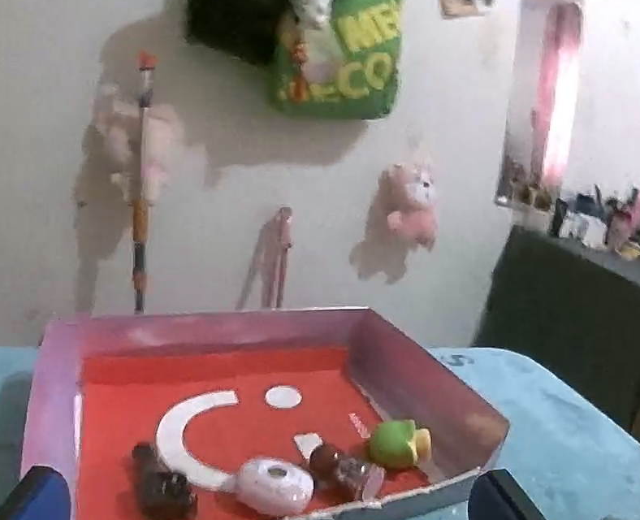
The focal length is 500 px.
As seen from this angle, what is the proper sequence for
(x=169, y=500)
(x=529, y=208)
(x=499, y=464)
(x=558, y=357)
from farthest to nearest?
(x=529, y=208) > (x=558, y=357) > (x=499, y=464) > (x=169, y=500)

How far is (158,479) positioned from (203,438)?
0.091m

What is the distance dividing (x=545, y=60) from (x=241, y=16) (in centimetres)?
102.8

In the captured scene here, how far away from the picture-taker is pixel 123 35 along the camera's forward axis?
1096mm

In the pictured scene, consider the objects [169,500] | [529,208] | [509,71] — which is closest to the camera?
[169,500]

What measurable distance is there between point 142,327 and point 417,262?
3.965 ft

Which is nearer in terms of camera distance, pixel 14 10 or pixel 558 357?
pixel 14 10

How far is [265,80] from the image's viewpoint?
1.241 metres

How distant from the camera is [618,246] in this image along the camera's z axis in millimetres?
1552

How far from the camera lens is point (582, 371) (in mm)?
1224

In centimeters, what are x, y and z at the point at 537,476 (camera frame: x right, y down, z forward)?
(19.3, 17.8, 37.6)

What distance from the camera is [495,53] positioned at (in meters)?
1.412

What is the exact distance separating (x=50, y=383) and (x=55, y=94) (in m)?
1.007

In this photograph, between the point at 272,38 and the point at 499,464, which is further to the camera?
the point at 272,38

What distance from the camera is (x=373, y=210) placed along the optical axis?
56.60 inches

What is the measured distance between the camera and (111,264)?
4.095 feet

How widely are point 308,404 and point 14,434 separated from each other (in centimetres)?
25.7

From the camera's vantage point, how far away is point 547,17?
4.691 ft

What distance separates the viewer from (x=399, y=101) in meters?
1.368

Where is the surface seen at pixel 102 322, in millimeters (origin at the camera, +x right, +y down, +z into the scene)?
(-187, 51, 403)

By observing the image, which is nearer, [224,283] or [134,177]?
[134,177]

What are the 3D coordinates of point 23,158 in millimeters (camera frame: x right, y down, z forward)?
(-736, -284, 1097)

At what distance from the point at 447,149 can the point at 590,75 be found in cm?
69.9
